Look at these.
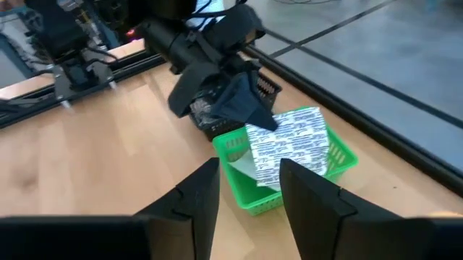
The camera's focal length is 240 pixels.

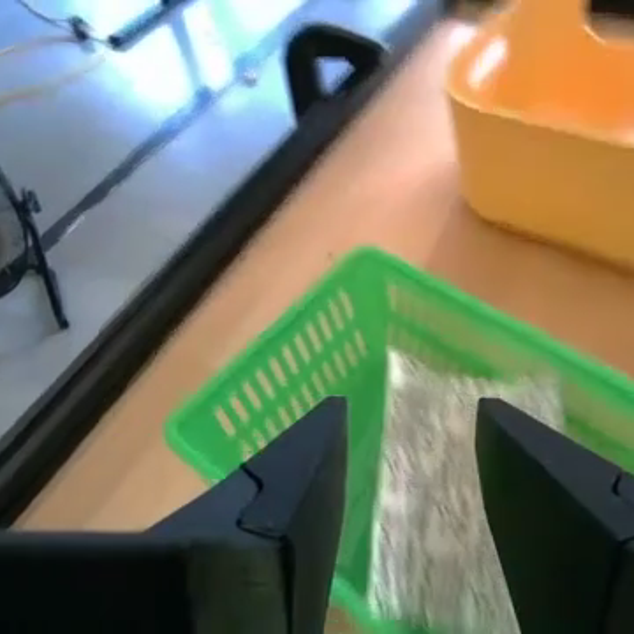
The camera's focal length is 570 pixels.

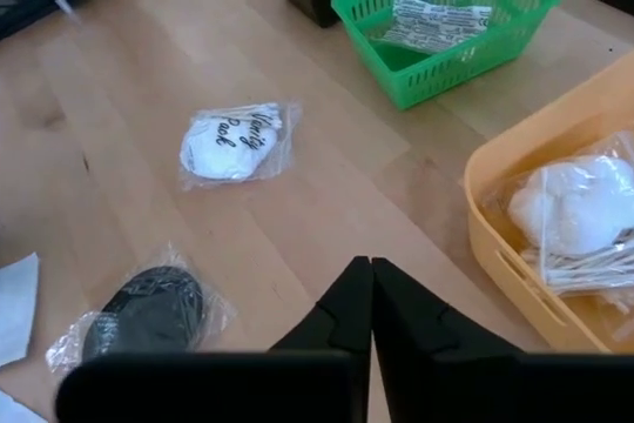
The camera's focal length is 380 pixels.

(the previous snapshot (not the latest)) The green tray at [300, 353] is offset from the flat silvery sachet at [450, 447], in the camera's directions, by 2 in left, 1 in up and 1 in forward.
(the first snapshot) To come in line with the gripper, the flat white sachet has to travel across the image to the left.
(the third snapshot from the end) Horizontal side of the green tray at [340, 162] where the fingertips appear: left
